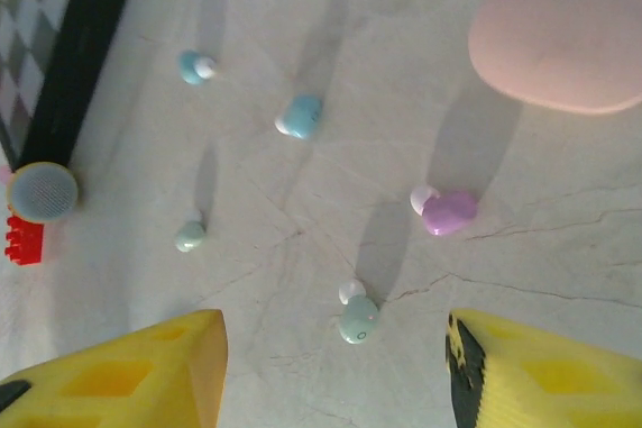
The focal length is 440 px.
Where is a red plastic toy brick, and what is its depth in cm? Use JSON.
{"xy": [25, 236], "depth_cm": 43.3}
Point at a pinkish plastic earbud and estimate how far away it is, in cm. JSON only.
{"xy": [447, 214], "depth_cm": 16.8}
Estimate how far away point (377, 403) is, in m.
0.20
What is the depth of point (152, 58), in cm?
31.9
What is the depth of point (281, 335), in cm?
24.0
